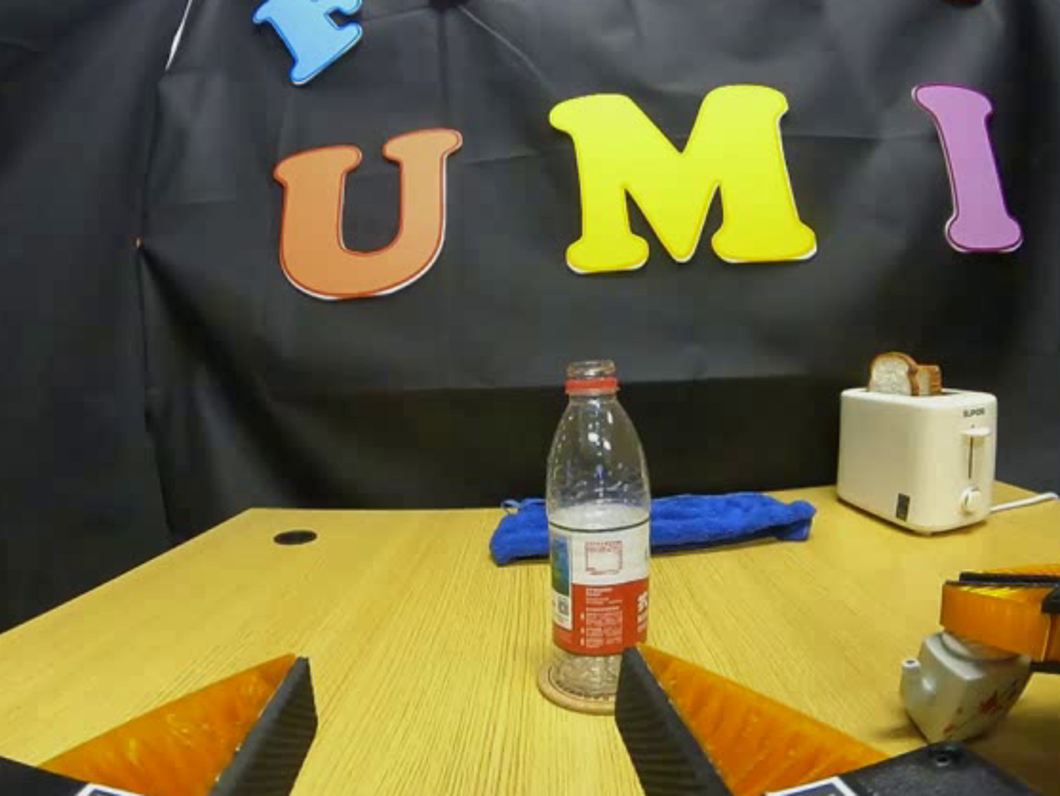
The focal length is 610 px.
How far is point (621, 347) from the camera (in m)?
0.726
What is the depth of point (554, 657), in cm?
32.9
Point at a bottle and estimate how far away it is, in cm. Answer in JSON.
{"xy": [594, 456], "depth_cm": 30.0}
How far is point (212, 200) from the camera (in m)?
0.846
